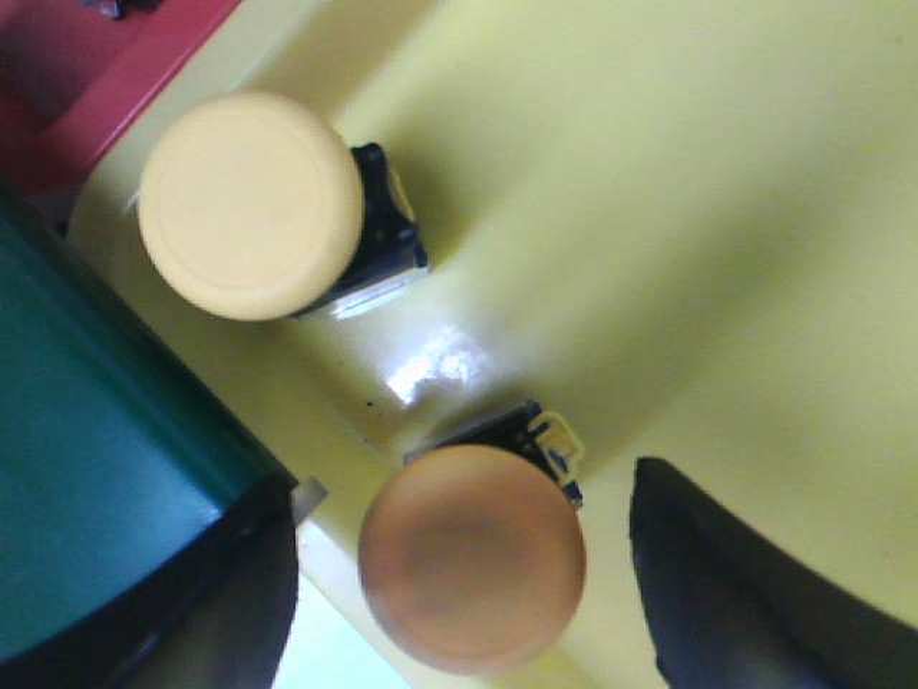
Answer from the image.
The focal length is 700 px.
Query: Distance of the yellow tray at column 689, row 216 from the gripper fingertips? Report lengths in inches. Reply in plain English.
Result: Straight-line range from the fingertips to the yellow tray at column 689, row 216: 4.3 inches.
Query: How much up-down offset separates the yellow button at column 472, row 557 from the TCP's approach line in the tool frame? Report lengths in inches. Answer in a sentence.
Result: According to the wrist camera, the yellow button at column 472, row 557 sits relative to the claw's center line at 0.1 inches down.
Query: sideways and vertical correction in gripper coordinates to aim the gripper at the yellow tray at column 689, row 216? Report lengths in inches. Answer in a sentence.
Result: In the end effector's frame, pointing the fingers straight at the yellow tray at column 689, row 216 calls for a shift of 2.3 inches right and 1.3 inches up.
